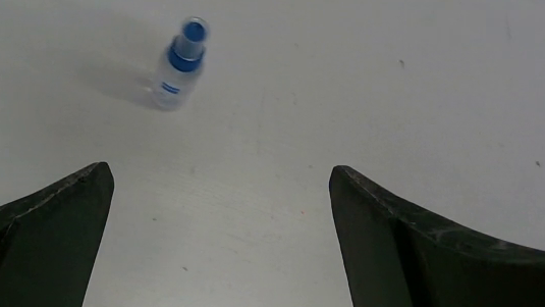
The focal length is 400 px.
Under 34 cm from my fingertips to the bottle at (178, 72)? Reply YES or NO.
YES.
